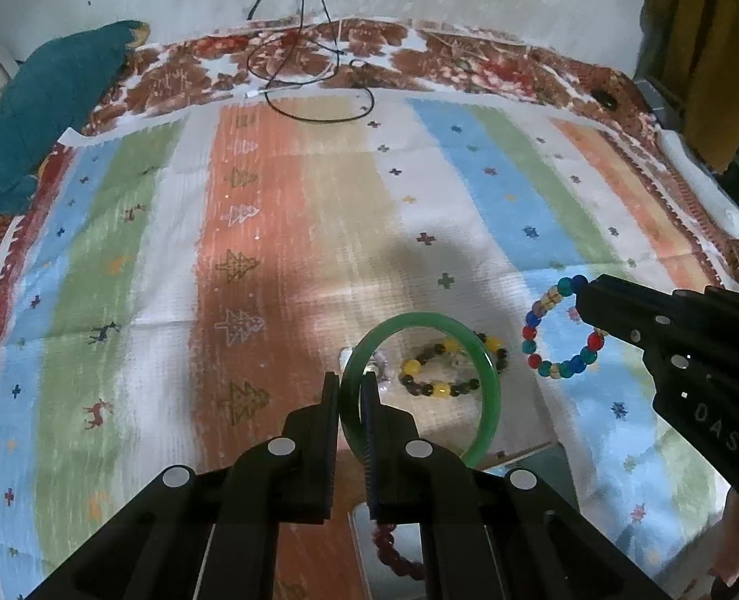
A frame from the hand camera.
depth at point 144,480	184 mm
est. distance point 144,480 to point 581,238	537 mm
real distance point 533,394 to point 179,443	291 mm
